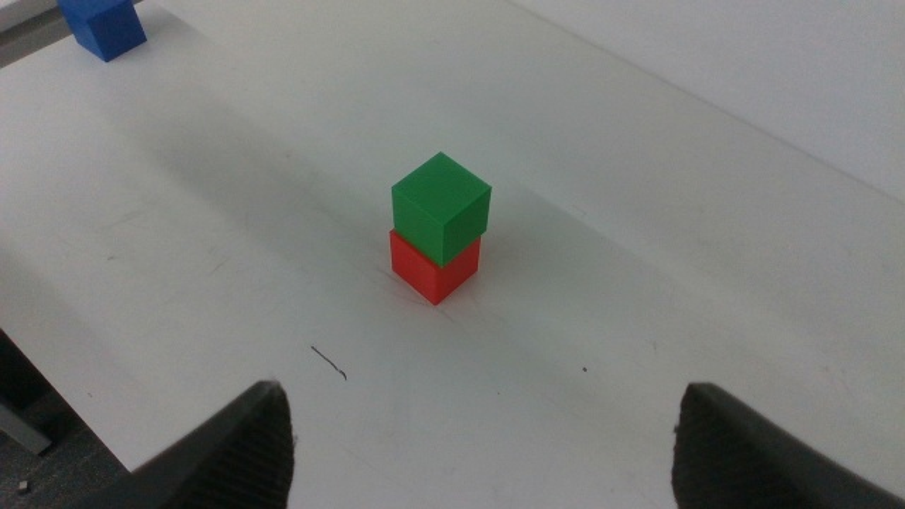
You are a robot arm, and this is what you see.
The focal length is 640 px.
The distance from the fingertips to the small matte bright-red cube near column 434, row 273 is 35.6 centimeters.
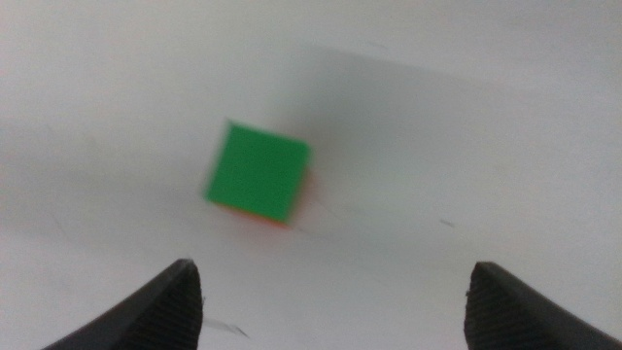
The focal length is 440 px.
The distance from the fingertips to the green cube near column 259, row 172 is 14.7 centimeters.
